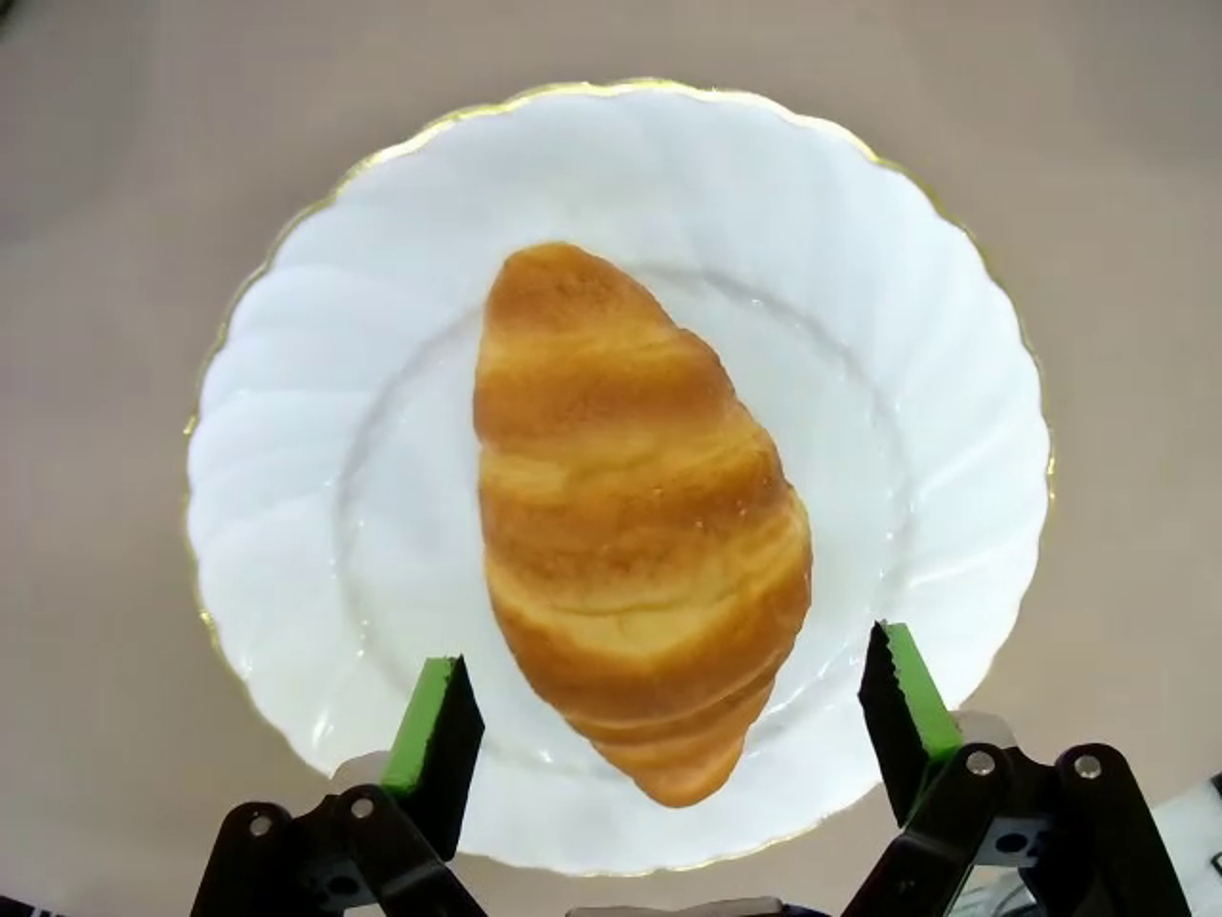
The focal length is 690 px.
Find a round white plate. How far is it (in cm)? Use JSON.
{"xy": [854, 316], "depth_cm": 14.2}
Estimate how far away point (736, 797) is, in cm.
19.9
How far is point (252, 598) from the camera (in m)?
0.159
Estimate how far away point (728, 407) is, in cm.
13.3
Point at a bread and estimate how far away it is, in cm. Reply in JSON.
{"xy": [646, 533], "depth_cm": 12.2}
